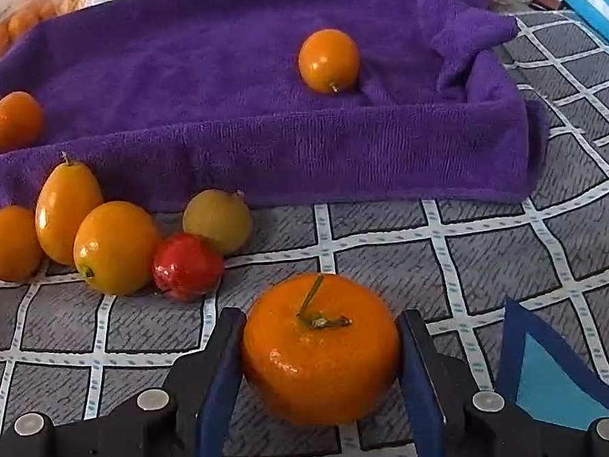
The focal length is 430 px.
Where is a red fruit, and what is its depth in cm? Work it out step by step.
Position in the image: (187, 267)
Edges: (176, 300), (199, 236)
Apparent size = √((199 - 176)² + (300 - 236)²) = 68 px
True size ≈ 2.3 cm
Depth = focal length × true size / apparent size = 430 × 2.3 / 68 = 14.5 cm
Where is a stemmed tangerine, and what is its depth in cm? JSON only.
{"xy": [320, 349], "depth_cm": 9.4}
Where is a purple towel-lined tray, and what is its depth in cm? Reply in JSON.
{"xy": [242, 164], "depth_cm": 15.6}
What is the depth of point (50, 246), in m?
0.143
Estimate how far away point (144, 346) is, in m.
0.132
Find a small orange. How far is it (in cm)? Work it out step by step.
Position in the image: (327, 61)
Edges: (297, 61), (359, 61)
Apparent size = 359 - 297 = 62 px
True size ≈ 3.1 cm
Depth = focal length × true size / apparent size = 430 × 3.1 / 62 = 21.5 cm
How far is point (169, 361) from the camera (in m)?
0.128
